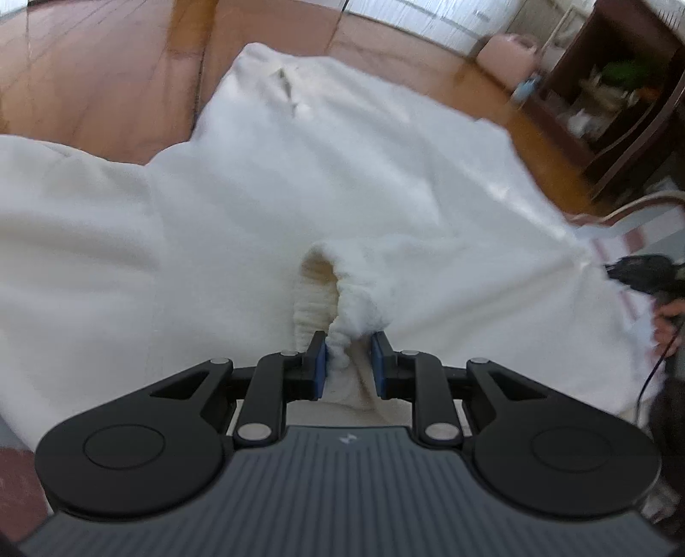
Tell me the distance from the viewpoint to point [317, 30]. [centimetres] Round it. Tell me briefly.
Close to 60 cm.
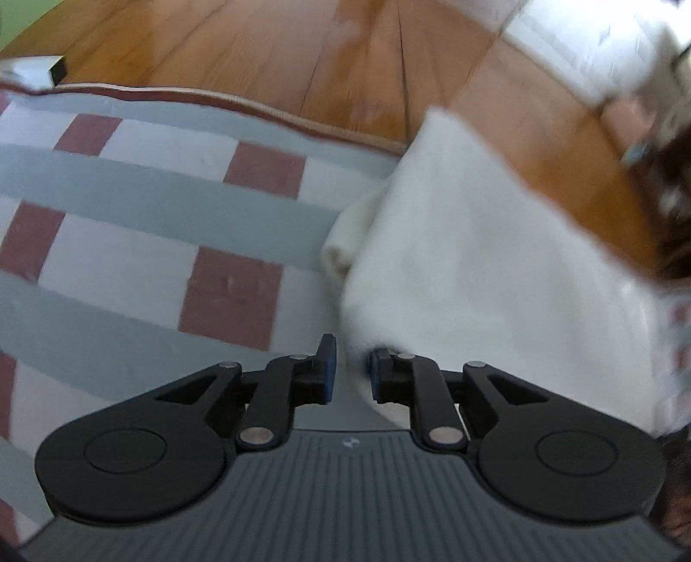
Tell me the distance from the viewpoint to point [227, 47]. [centimetres] Round it. Tell me briefly.
Close to 28 cm.
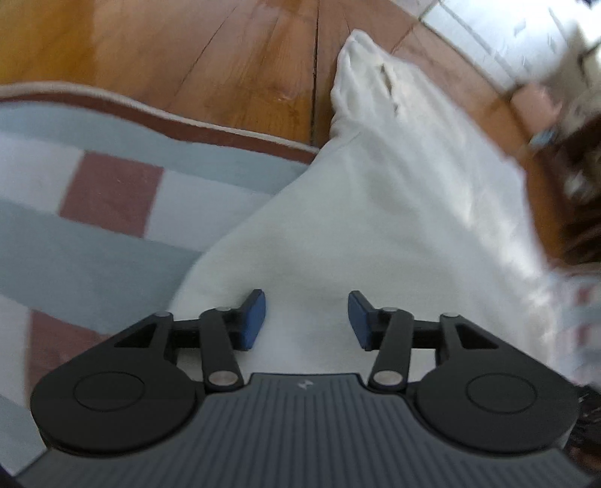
Tell me the distance from the viewpoint to point [145, 48]. [centimetres] Round it. Tell me briefly.
Close to 21 cm.
